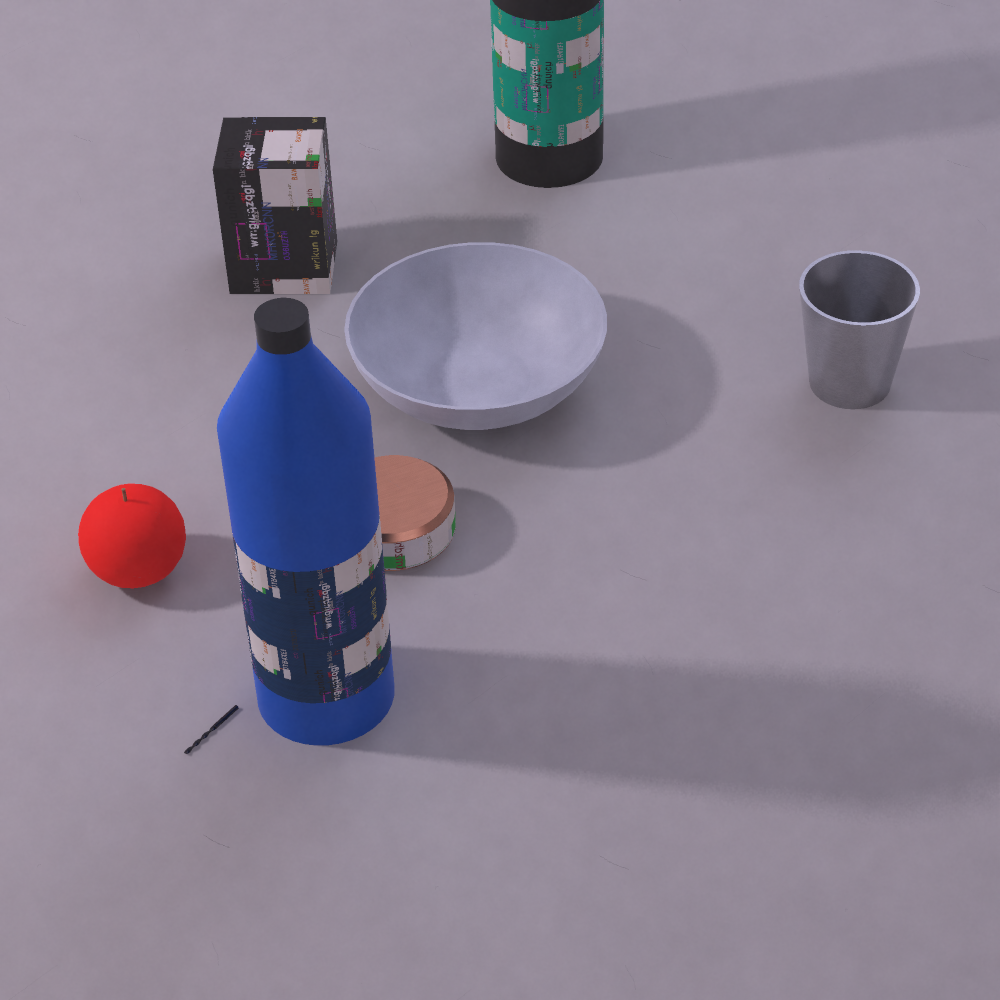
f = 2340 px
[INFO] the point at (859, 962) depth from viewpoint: 1.34 metres.
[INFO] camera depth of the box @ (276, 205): 1.74 metres.
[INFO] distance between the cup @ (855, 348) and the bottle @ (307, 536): 0.48 metres.
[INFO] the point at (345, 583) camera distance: 1.38 metres.
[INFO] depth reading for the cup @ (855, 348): 1.63 metres.
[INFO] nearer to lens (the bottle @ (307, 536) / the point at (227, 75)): The bottle @ (307, 536).
